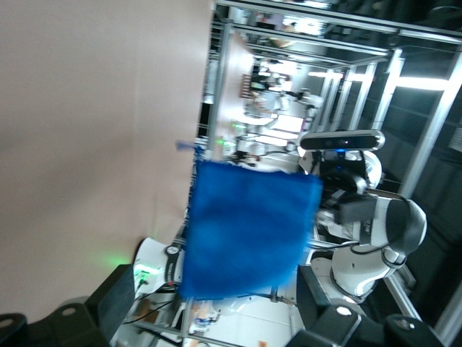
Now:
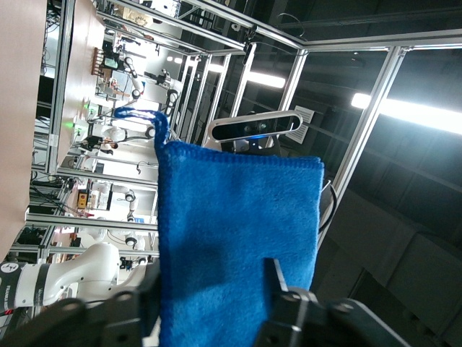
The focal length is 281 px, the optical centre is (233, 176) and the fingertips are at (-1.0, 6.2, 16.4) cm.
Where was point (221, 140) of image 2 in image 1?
[309, 150]
